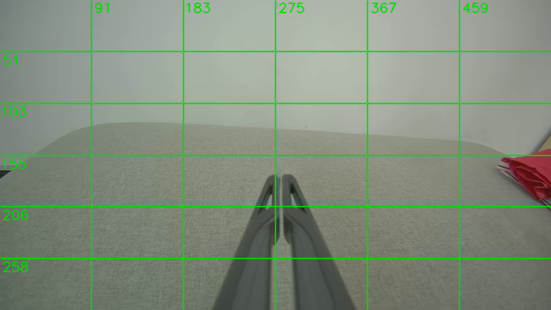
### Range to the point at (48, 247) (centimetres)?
I'd say 16.2 cm.

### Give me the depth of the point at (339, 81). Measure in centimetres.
I'd estimate 59.0 cm.

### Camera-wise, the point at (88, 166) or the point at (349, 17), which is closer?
The point at (88, 166) sits closer.

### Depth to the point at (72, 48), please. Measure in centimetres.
Around 48.4 cm.

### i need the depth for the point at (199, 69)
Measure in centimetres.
Close to 53.9 cm.

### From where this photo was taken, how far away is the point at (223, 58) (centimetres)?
The depth is 53.1 cm.

